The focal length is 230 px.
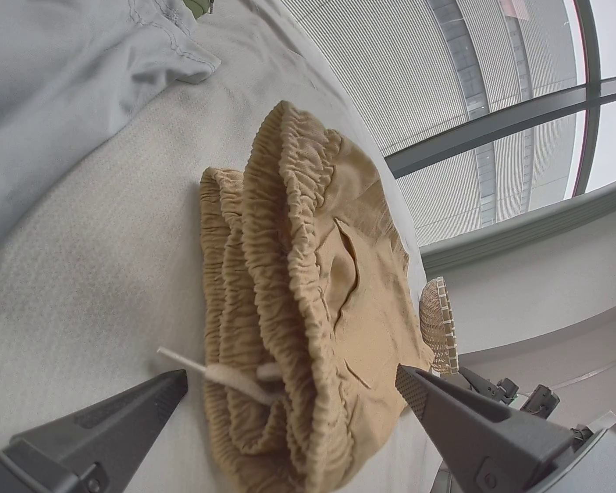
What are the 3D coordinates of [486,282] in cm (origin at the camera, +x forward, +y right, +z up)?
(161.7, 150.3, -28.1)

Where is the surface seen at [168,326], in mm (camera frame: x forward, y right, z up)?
(71, -51, -29)

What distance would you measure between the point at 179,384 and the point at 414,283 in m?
0.653

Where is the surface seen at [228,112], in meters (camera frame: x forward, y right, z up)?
(0.139, -0.054, 0.094)

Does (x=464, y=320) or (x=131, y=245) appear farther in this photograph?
(x=464, y=320)

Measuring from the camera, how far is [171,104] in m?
0.099

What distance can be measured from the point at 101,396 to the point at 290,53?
460 mm

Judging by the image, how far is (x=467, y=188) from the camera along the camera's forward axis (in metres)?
1.384

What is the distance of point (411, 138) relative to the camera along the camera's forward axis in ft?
4.107

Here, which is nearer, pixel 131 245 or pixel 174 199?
pixel 131 245

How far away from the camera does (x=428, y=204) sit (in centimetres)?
151.2

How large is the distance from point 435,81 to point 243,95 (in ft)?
4.262

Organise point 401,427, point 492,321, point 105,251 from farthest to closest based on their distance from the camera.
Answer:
1. point 492,321
2. point 401,427
3. point 105,251

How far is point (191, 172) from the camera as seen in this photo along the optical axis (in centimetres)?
10.1

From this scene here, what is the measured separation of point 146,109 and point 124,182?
46 mm

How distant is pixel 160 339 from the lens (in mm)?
67

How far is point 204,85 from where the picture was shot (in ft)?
0.408

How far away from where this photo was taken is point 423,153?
1.239 meters

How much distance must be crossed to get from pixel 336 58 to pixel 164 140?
121.4 cm

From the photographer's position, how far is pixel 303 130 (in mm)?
82

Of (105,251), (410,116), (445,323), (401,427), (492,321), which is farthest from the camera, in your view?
(492,321)

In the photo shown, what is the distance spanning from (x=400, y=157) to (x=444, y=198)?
18.15 inches

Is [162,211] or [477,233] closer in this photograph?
[162,211]
